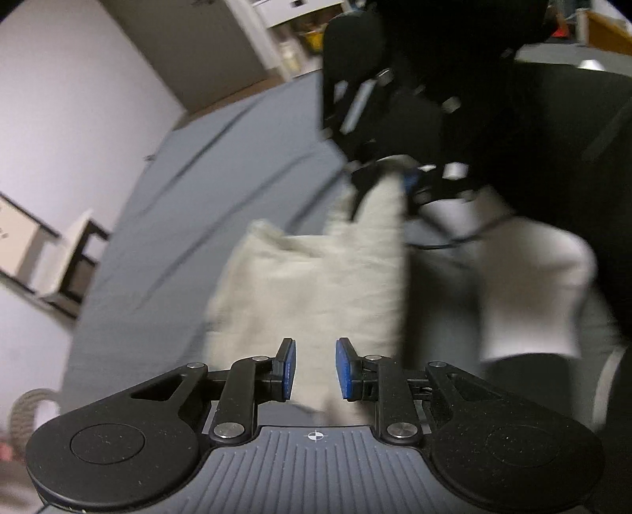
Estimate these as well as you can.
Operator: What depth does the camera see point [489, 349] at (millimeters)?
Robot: 205 millimeters
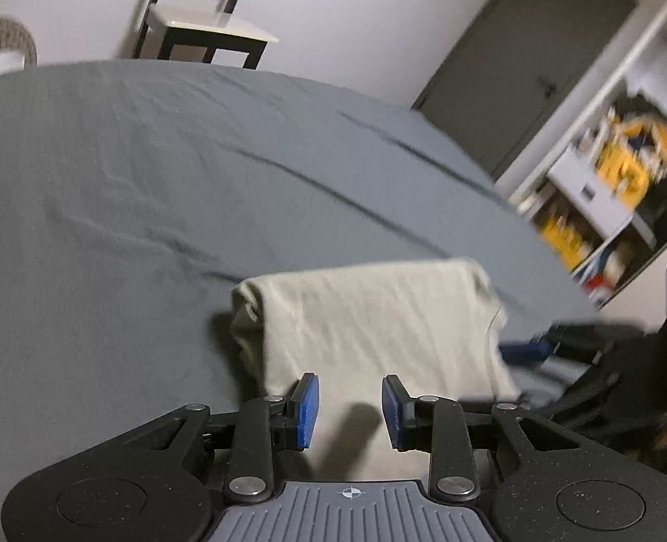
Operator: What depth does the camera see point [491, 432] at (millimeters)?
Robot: 80 millimeters
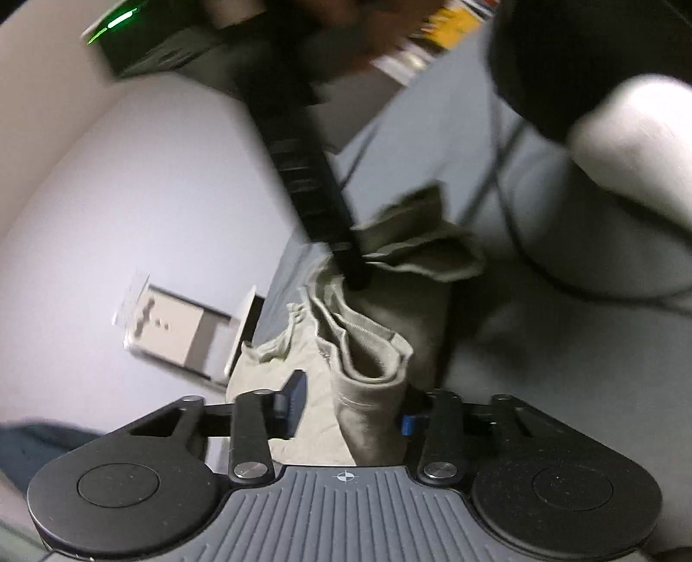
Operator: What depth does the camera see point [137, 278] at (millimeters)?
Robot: 1543 millimeters
